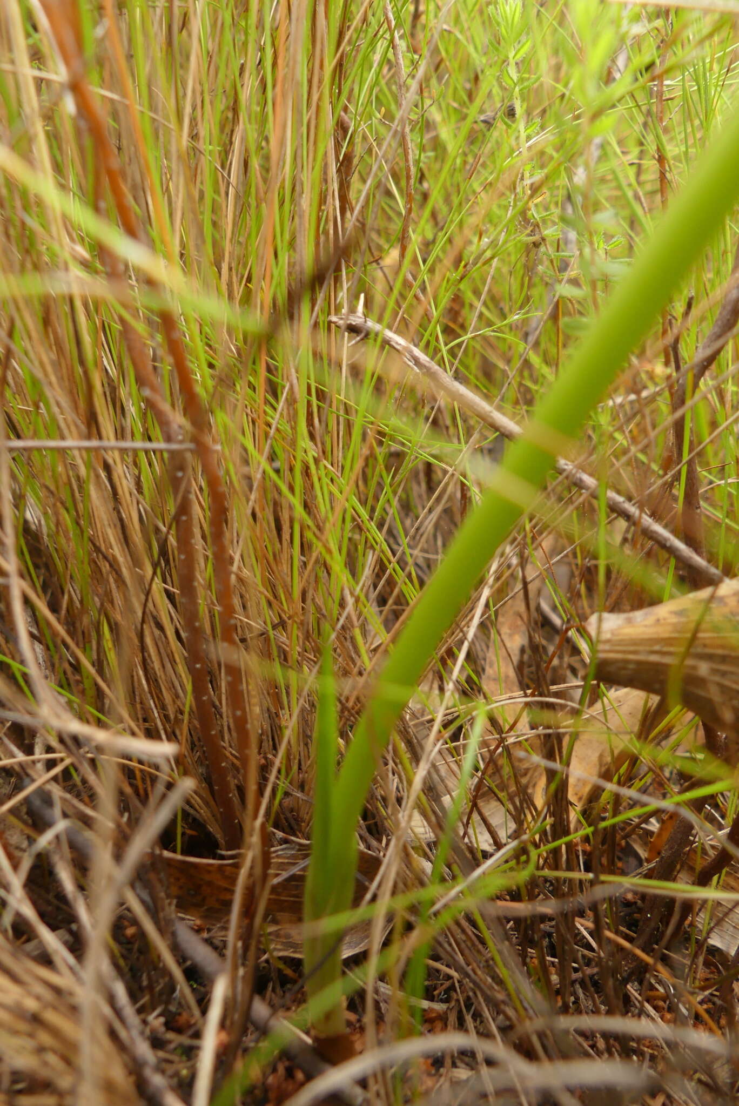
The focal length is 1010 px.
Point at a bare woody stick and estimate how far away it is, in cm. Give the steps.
Pixel: (515, 430)
Endpoints: (332, 317), (720, 580)
Apparent span = sqrt((720 - 332)^2 + (580 - 317)^2) = 469 px
Real span: about 11.0 cm
Distance from the camera = focal length * real span / apparent span = 1010 * 11.0 / 469 = 23.7 cm
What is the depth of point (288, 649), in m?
0.261
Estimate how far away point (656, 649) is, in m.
0.199
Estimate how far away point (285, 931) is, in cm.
24.1
